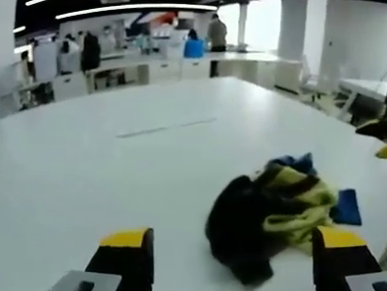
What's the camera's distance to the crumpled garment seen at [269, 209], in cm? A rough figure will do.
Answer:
It's 24 centimetres away.
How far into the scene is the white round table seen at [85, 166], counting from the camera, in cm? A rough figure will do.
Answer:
Around 43 centimetres.
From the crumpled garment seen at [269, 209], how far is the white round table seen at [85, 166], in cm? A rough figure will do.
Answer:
Approximately 40 centimetres.
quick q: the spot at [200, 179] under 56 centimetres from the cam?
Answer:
Yes.
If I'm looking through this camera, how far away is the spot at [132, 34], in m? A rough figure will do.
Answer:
That's 5.17 metres.
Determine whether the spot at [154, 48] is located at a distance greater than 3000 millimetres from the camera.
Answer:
Yes.
